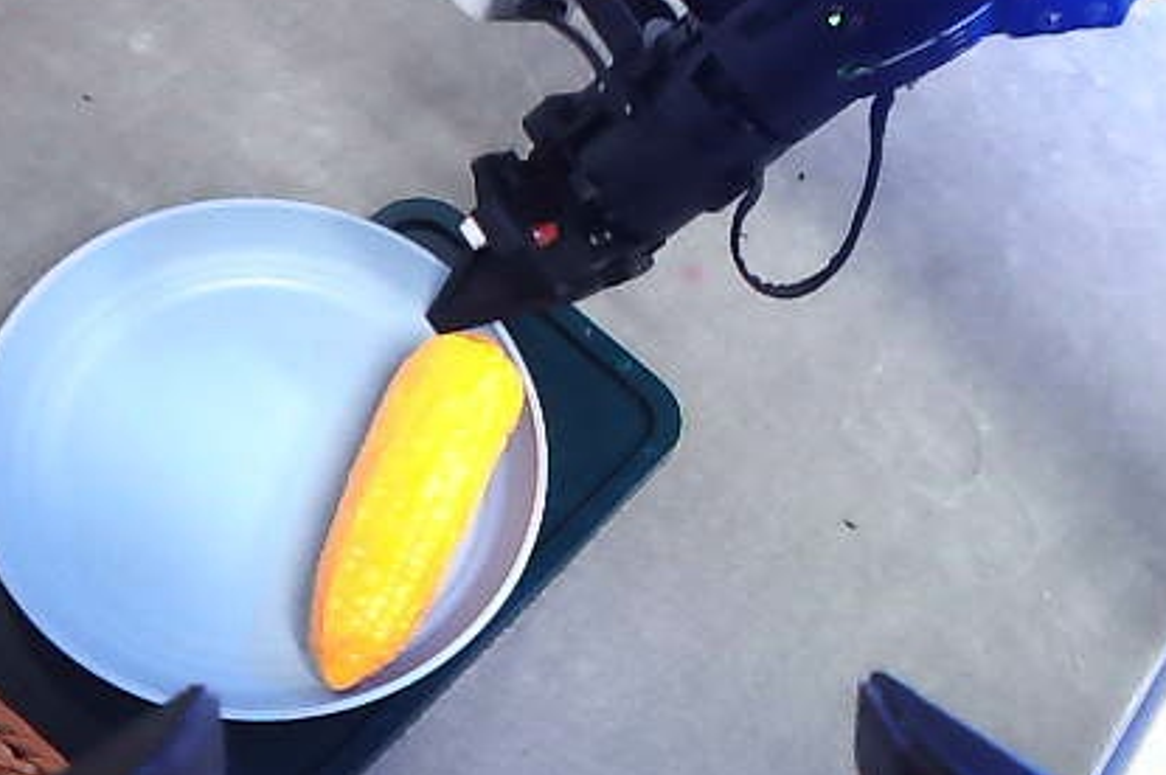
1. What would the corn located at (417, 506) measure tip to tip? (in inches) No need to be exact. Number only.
6
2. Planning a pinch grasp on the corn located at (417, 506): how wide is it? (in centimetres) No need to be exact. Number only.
5
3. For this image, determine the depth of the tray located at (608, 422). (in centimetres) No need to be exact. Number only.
53
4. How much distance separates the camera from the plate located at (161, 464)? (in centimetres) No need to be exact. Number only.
48
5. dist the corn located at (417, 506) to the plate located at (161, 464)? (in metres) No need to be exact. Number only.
0.10
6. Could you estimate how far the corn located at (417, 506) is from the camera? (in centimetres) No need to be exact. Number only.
45
